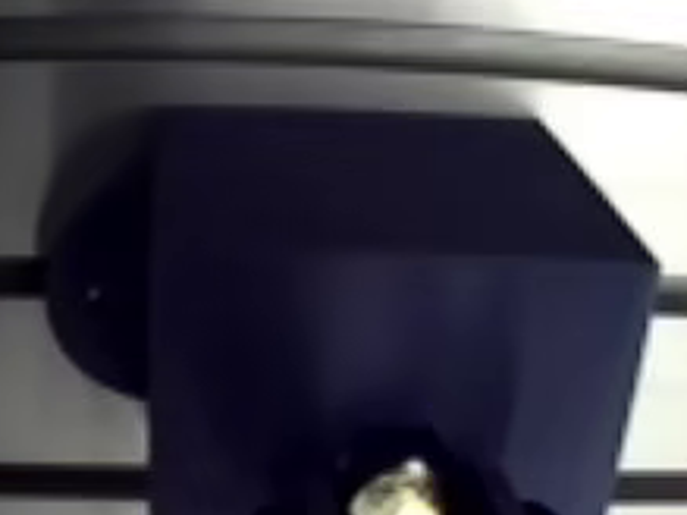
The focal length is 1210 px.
Q1. The point at (x=192, y=39) to the blue block at (x=387, y=334), how far (cm)? Return JSON.
A1. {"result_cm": 9}

Q2. Depth estimate for the blue block at (x=387, y=334), please. Give it in cm. Return JSON.
A2. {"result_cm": 17}

Q3. If I'm looking through this camera, how far away is the point at (x=541, y=4) (cm)? Return JSON.
A3. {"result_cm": 23}

Q4. How far is the point at (x=246, y=419) from where the picture was taken (cm)? Return JSON.
A4. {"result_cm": 17}

Q5. Depth to the point at (x=453, y=312), please. Give it in cm. Return JSON.
A5. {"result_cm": 17}

Q6. Tell me how far into the scene the point at (x=566, y=139) sits, measured from the camera. Give it in cm. Return JSON.
A6. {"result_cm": 24}

Q7. distance the point at (x=83, y=199) and the point at (x=566, y=139)
Give it in cm. Return JSON.
A7. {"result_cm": 10}

Q8. The point at (x=246, y=419) to the point at (x=453, y=312), how far (cm)? Return JSON.
A8. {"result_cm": 3}

